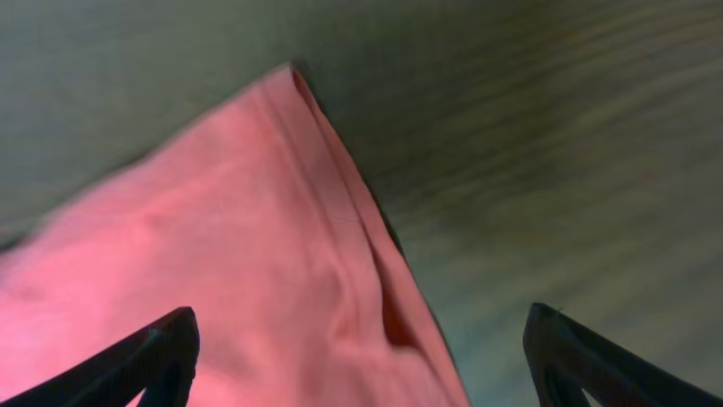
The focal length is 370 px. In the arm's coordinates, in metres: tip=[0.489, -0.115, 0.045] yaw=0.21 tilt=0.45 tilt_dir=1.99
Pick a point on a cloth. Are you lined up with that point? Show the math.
Cloth: at (234, 230)
Where the gripper would land: (371, 288)
Error right in the image ≈ -0.059 m
Error up in the image ≈ 0.023 m
Image right, in the arm's axes = (cos(yaw), sin(yaw)) = (cos(0.21), sin(0.21)) = (0.978, 0.208)
Image up, in the arm's axes = (-sin(yaw), cos(yaw)) = (-0.208, 0.978)
Move = error right · image right + error up · image up = -0.059 · (0.978, 0.208) + 0.023 · (-0.208, 0.978) = (-0.062, 0.010) m
New position = tip + move = (0.489, -0.115) + (-0.062, 0.010) = (0.427, -0.105) m
Length of the move = √((-0.062)² + 0.010²) = 0.063 m
Lined up (within 0.02 m)? 0.063 ≥ 0.02, so no
